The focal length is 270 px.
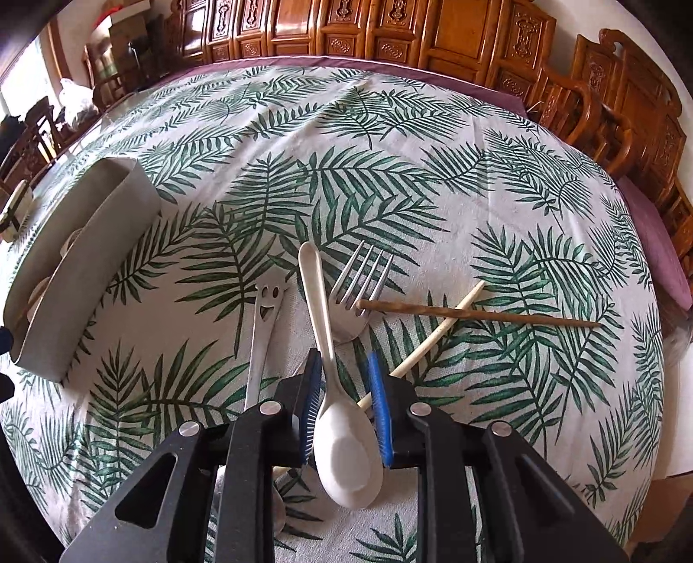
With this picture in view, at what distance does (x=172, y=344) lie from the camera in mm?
140

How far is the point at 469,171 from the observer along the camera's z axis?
0.217 meters

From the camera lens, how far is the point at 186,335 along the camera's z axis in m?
0.143

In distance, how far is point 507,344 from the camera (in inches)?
5.59

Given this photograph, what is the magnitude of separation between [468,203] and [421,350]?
135 mm

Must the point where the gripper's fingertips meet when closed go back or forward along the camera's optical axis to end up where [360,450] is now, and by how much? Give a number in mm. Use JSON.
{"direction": "back", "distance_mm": 26}

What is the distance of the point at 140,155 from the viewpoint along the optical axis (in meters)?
0.249

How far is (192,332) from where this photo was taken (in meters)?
0.144

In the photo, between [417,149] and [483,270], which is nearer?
[483,270]

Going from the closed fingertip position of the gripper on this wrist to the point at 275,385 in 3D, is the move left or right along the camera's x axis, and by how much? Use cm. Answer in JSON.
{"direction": "left", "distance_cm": 3.8}

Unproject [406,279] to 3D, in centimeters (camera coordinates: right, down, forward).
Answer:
(3.8, -0.8, 16.2)

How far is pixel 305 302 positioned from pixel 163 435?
12.2cm

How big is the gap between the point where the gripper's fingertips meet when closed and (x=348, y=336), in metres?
0.020

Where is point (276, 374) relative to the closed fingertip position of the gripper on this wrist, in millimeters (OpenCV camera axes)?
(-38, 7, 5)

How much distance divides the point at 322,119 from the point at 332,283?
211mm

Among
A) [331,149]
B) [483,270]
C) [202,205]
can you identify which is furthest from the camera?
[331,149]

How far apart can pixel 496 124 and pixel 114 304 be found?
1.604ft

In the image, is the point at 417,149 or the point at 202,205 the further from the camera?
the point at 417,149

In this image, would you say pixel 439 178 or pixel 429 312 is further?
pixel 439 178

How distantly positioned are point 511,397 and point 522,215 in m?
0.160

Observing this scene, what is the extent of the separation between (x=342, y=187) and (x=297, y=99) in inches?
8.42

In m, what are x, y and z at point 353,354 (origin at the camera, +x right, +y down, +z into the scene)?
(0.004, 0.033, 0.141)

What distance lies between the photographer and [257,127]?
0.252 metres

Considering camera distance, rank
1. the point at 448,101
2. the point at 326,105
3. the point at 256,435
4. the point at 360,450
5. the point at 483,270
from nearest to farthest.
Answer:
1. the point at 256,435
2. the point at 360,450
3. the point at 483,270
4. the point at 326,105
5. the point at 448,101

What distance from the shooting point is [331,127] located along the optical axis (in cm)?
24.7

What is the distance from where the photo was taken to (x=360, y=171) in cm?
21.0

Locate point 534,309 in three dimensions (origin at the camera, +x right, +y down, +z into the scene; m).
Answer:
(0.134, 0.012, 0.153)
